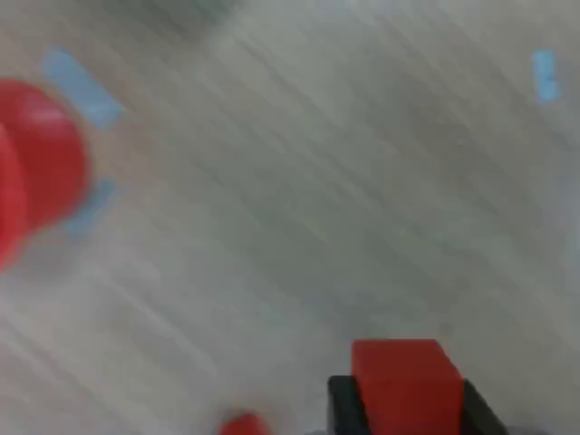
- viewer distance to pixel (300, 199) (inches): 11.5
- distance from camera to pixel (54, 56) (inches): 11.4
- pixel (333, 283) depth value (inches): 11.9
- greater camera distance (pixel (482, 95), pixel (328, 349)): pixel (328, 349)
